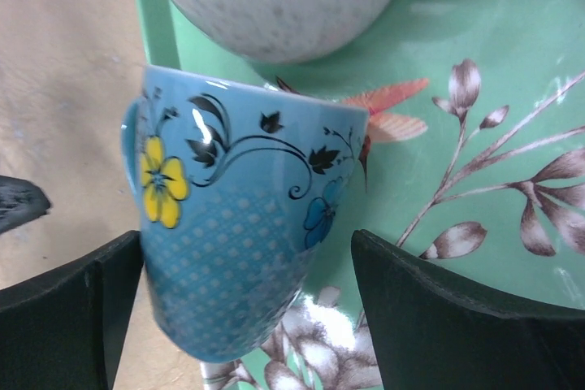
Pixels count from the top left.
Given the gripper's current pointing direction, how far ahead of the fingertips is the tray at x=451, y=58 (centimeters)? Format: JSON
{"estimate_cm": 6}
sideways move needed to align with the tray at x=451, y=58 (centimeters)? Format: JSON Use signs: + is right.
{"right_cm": 9}
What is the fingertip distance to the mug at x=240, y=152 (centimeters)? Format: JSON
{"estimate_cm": 6}
